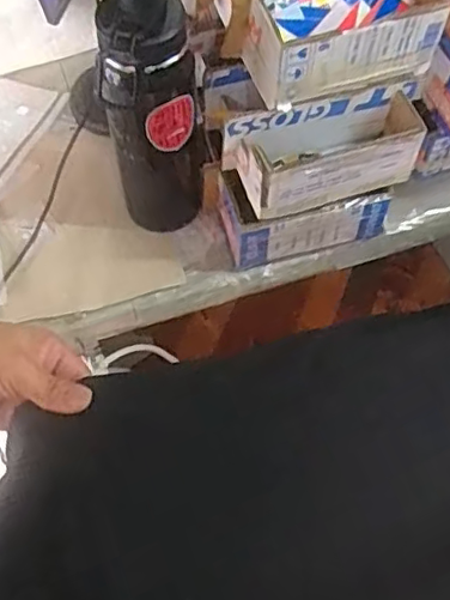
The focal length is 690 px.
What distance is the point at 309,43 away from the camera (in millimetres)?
519

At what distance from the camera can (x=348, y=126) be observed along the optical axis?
0.639 metres

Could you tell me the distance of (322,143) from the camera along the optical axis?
64.8 cm

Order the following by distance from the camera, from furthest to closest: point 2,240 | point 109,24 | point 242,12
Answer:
point 2,240
point 242,12
point 109,24

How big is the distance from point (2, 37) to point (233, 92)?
0.323 metres

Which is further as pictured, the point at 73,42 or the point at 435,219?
the point at 73,42

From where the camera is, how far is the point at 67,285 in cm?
68.6

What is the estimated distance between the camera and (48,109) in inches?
31.22

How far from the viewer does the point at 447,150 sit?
0.708m

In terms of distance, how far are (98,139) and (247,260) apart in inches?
9.48

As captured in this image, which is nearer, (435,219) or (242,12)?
(242,12)

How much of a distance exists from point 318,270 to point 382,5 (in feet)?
0.905

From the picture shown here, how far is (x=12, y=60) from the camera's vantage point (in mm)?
818

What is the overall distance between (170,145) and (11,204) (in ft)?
0.742

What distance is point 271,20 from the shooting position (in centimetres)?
53.9

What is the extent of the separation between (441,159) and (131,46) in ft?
1.301

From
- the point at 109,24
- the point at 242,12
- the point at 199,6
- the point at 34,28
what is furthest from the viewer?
the point at 34,28

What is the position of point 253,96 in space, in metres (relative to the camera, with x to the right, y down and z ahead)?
(0.026, -0.192, 0.635)

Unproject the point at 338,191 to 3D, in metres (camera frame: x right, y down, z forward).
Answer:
(0.103, -0.100, 0.619)

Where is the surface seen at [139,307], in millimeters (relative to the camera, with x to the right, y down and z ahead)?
(-83, 5, 687)

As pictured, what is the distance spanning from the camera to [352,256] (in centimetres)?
72.3

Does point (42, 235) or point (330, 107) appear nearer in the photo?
point (330, 107)

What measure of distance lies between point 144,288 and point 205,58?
0.764 feet
